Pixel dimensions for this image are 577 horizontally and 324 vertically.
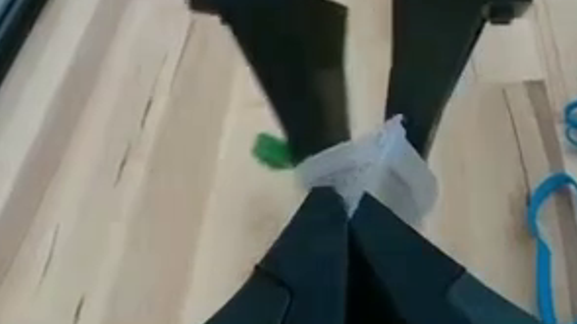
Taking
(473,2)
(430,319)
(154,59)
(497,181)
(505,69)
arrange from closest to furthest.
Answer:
(430,319)
(473,2)
(497,181)
(505,69)
(154,59)

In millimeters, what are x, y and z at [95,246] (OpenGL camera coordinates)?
(-102, -44, -339)

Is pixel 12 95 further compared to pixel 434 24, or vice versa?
pixel 12 95

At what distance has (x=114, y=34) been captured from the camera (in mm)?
456

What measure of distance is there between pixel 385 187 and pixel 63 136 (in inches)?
12.61

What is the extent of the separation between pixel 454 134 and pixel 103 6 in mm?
299

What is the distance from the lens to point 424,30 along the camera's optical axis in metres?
0.15

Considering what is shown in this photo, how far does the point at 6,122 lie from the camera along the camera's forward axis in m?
0.42

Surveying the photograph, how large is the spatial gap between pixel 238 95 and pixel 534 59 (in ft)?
0.55

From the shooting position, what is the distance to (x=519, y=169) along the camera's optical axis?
0.30 metres

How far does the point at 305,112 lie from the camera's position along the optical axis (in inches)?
6.02

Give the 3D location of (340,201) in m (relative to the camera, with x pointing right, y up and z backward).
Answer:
(0.008, -0.006, -0.101)

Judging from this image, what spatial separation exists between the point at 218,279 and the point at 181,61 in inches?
6.64

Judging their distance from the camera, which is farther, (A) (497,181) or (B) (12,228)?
(B) (12,228)

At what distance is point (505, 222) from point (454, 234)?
23 mm

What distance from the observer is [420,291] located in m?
0.07

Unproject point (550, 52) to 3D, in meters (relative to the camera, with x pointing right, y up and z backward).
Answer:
(0.141, 0.059, -0.338)

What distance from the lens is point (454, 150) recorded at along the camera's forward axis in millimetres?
316

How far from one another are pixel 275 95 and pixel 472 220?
16.7 centimetres

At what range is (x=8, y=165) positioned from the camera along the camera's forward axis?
1.300 feet

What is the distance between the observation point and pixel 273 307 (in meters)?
0.07

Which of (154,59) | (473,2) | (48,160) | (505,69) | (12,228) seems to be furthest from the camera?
(154,59)

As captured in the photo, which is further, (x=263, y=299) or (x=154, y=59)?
(x=154, y=59)
